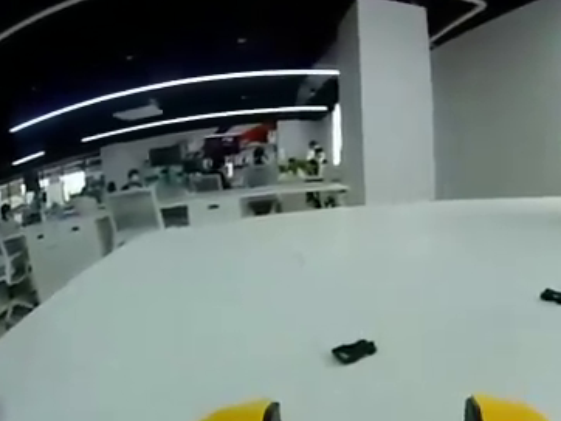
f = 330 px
Compute the depth of the point at (543, 160) in camera coordinates. [meters]
Around 1.85 meters.

Give me the depth of the point at (112, 257). [meters]
I'd estimate 0.65 meters.

Is it the point at (516, 379) or the point at (397, 33) that's farther from the camera?
Probably the point at (397, 33).

Do you think the point at (519, 282) or the point at (166, 62) is closer to the camera?
The nearer one is the point at (519, 282).

Give me the direct distance from the point at (516, 379) to the point at (397, 33). [meters]
I'd say 3.08 meters.

From this vantage point, how far off is the point at (513, 101), in meters?
The depth is 2.10 meters.

How far is the point at (519, 282) from the point at (543, 160), in meters?
Around 2.31 meters, point to point.

